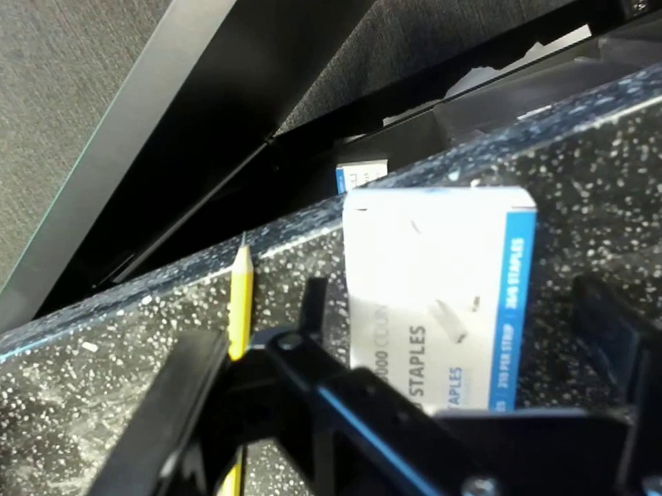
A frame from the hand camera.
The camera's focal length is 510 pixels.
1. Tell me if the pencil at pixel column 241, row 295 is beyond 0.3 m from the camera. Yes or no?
No.
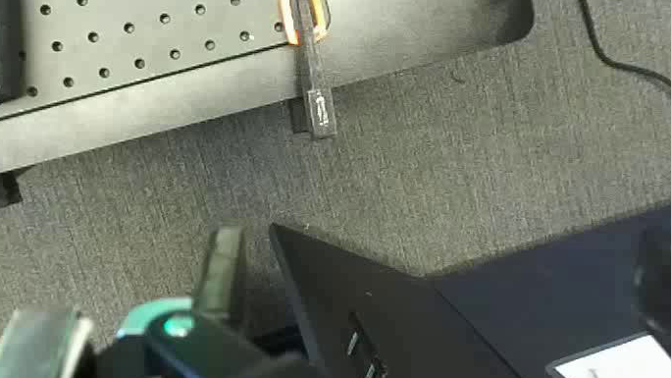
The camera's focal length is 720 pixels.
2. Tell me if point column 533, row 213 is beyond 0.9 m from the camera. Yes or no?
Yes.
